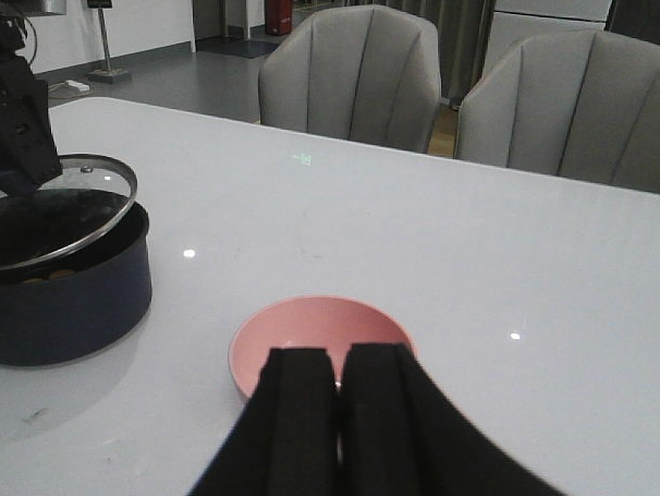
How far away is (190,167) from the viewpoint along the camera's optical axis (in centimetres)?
81.8

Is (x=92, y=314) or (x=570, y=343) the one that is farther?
(x=570, y=343)

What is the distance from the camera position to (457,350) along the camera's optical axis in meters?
0.482

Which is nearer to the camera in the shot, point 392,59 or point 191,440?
point 191,440

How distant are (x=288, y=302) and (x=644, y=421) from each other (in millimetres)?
292

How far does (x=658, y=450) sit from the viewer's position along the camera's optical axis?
0.398 metres

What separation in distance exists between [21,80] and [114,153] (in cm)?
51.6

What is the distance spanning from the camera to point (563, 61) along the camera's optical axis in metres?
1.173

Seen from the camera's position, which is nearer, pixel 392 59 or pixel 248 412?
pixel 248 412

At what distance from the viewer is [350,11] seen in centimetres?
134.5

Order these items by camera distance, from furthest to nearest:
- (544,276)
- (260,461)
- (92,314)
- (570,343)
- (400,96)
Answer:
(400,96), (544,276), (570,343), (92,314), (260,461)

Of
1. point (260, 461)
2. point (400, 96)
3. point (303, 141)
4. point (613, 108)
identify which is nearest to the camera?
point (260, 461)

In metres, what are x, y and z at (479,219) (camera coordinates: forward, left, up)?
(0.706, -0.196, 0.037)

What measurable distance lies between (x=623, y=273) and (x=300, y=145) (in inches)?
20.99

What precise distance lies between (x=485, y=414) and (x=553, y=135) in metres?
0.952

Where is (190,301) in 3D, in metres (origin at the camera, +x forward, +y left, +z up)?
(0.524, 0.137, -0.052)

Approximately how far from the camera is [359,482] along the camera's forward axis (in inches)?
2.98

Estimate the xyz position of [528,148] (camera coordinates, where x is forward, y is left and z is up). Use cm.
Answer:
(121.9, -44.9, 22.4)

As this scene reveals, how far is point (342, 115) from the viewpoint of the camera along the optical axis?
4.585 ft

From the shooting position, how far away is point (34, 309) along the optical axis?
0.408 m

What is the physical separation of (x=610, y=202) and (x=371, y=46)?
77.5 centimetres

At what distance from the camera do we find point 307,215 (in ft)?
2.290

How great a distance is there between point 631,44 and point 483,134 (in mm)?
349
